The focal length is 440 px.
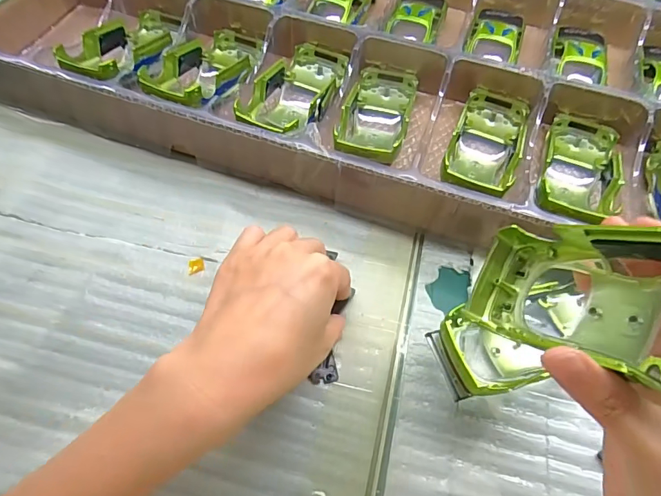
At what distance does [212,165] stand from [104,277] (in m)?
0.120

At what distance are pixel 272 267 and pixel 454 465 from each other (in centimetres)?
15.5

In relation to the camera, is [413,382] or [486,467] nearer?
[486,467]

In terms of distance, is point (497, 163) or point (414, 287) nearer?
point (414, 287)

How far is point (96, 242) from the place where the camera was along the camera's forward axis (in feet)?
1.073

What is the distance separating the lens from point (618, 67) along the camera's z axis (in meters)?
0.463

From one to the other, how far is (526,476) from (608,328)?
12.1 cm

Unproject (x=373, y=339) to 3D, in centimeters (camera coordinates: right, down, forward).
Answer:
(2.9, 6.1, 29.7)

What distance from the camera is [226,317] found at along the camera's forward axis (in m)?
0.213

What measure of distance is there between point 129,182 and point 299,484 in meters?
0.258

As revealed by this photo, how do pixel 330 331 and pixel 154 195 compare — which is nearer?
pixel 330 331

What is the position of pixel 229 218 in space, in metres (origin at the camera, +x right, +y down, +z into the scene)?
(-0.077, -0.022, 0.338)

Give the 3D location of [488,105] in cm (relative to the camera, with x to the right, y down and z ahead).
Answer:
(14.0, -12.7, 39.6)

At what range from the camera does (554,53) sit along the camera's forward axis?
42.6cm

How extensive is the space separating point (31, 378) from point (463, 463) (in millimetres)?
267

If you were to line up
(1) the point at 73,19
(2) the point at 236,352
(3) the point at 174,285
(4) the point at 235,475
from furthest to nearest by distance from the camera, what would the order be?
(1) the point at 73,19
(3) the point at 174,285
(4) the point at 235,475
(2) the point at 236,352

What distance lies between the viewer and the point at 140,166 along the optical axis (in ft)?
1.188

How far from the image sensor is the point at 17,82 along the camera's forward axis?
36.8 cm

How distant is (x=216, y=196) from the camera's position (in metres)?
0.348

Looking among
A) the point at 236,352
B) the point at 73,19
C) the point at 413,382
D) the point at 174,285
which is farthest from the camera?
the point at 73,19

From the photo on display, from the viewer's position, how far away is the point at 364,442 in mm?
265

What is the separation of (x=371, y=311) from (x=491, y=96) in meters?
0.230

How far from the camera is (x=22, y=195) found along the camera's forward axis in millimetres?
350
